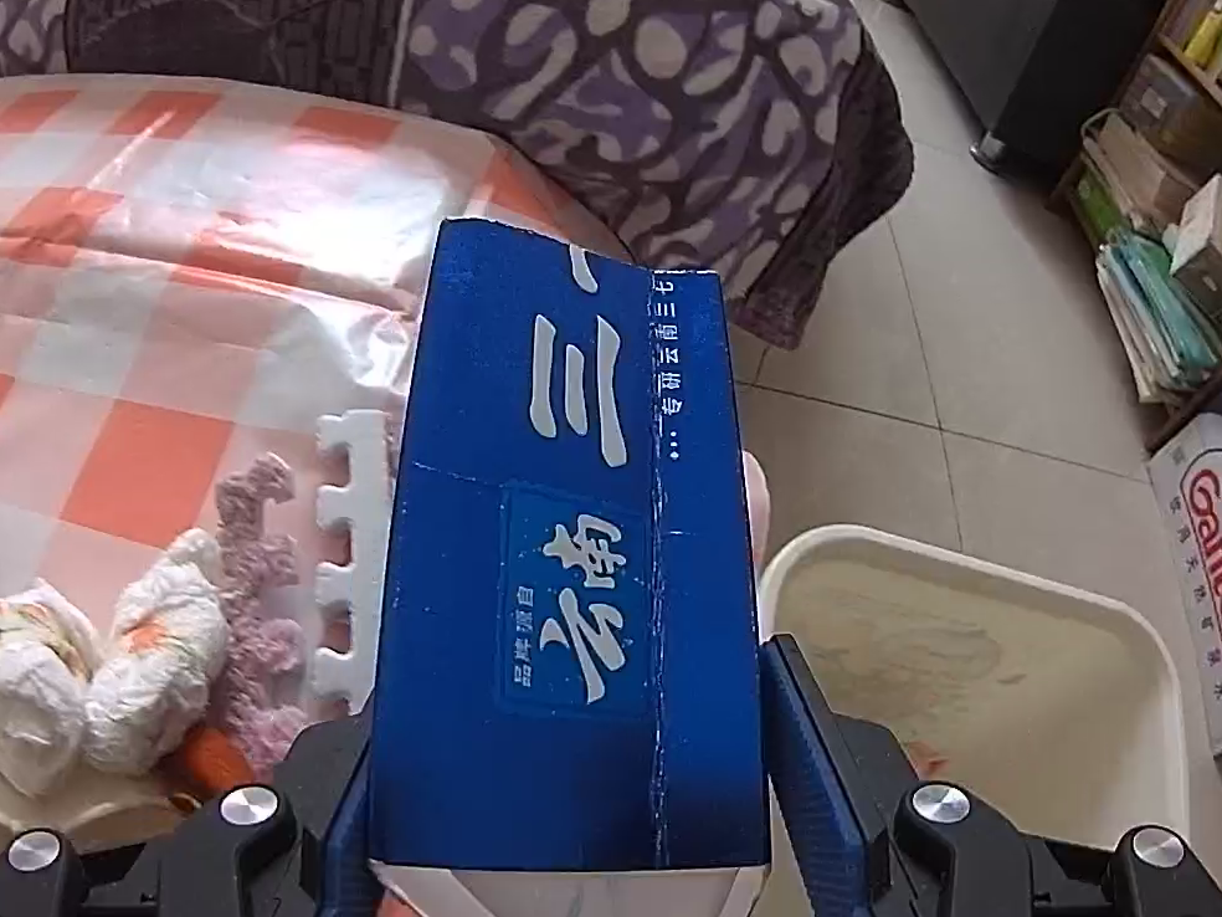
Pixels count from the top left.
Does the blue carton seen at (565, 647) span less than 3 in in width? True or false?
true

Which way along the image's horizontal axis does the blue carton seen at (565, 647) need to go to meet the white toothed foam strip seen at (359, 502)? Reply with left or right.
left

With respect to the blue carton seen at (565, 647), where is the white toothed foam strip in depth from the camera: closer or farther?
farther

If you start at the white toothed foam strip and move toward the blue carton seen at (565, 647) in the picture, do you go down or up?
down

